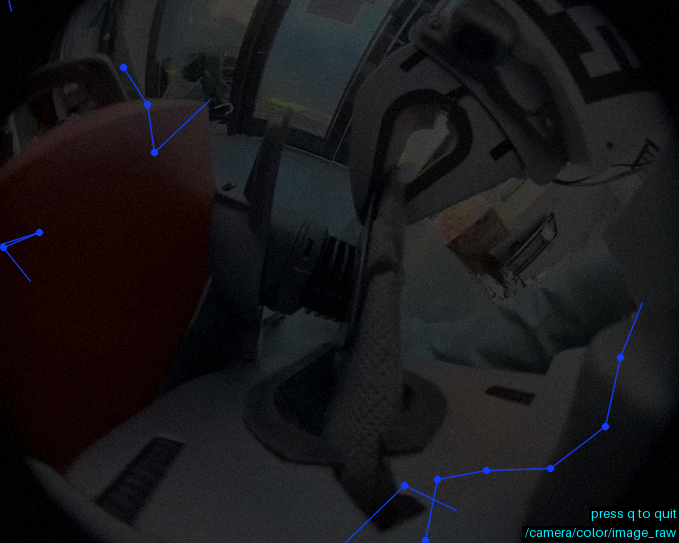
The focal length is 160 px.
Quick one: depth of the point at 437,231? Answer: around 125.3 cm
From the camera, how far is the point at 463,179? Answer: around 8.6 cm
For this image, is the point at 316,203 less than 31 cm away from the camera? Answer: no
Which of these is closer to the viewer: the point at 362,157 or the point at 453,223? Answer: the point at 362,157
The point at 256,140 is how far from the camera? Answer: around 87.9 cm
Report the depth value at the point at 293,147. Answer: around 98.2 cm
